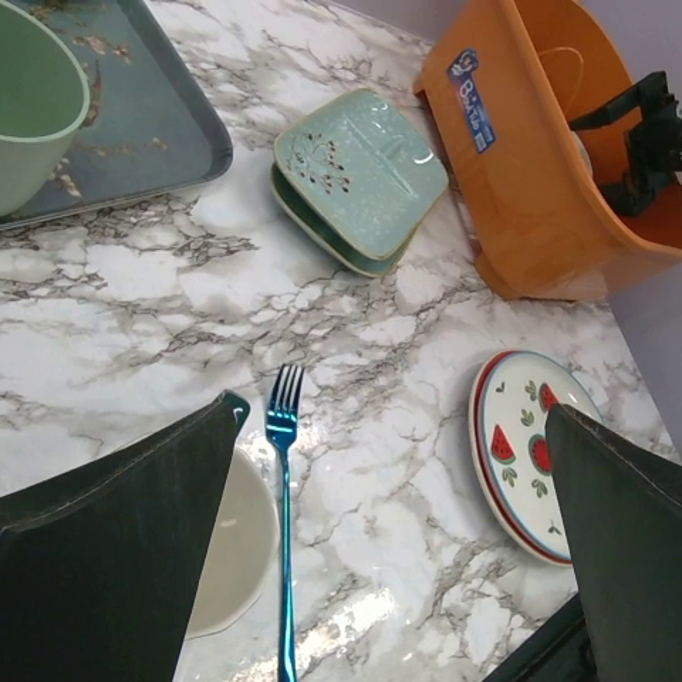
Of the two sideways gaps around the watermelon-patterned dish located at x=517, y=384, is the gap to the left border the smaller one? no
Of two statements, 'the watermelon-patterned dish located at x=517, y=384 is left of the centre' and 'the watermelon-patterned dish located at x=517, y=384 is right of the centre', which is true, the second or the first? the second
